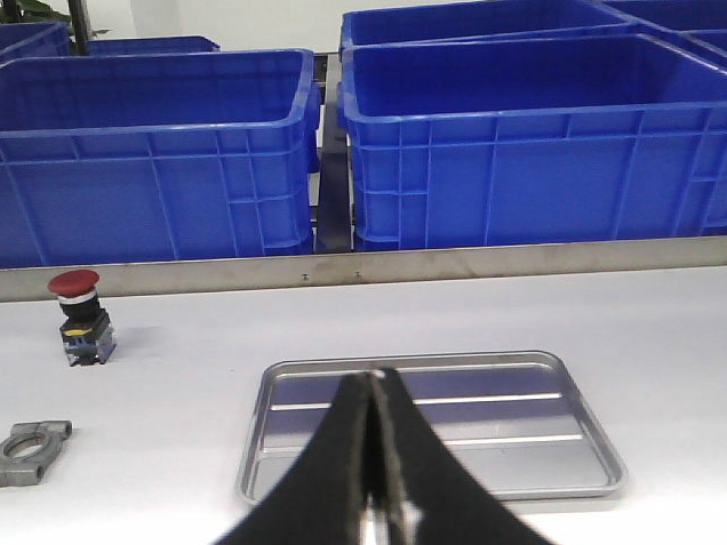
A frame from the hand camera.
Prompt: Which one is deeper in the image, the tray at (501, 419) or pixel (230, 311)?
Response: Pixel (230, 311)

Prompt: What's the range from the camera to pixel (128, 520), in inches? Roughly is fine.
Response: 13 in

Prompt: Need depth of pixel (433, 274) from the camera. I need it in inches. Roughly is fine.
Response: 24 in

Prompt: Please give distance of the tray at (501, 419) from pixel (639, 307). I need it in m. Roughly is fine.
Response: 0.22 m

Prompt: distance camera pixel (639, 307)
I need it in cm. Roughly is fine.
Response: 54 cm

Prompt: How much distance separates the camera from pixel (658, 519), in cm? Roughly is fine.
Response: 32 cm

